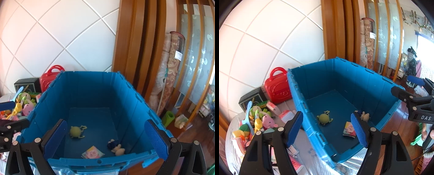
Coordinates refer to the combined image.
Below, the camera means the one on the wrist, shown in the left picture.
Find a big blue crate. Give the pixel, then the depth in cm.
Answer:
[101, 162], 13.9 cm

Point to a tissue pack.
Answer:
(93, 154)

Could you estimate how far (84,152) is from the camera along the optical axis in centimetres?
35.3

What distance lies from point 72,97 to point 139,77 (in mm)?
613

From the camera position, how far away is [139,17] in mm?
584

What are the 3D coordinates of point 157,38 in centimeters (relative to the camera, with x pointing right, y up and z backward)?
(47.4, 47.1, -71.1)

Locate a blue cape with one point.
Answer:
(114, 144)

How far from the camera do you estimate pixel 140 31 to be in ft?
2.12

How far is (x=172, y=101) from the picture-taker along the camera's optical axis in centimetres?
112.0

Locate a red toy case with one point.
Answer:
[49, 78]

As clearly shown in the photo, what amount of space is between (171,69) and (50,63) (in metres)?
1.25

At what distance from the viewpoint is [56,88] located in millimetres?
415

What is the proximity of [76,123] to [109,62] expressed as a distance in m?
0.61

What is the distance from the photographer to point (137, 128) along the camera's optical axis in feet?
1.09

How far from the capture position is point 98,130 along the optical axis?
533 mm

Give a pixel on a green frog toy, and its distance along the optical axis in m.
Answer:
[75,131], 0.457 m

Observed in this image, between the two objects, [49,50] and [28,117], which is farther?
[49,50]

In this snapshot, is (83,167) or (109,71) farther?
(109,71)

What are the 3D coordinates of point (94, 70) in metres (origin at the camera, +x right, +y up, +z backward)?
(-0.118, 0.159, -0.876)

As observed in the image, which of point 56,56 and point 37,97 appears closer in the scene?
point 37,97

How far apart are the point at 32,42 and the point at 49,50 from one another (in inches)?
8.31

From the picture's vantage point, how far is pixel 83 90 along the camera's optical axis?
652mm
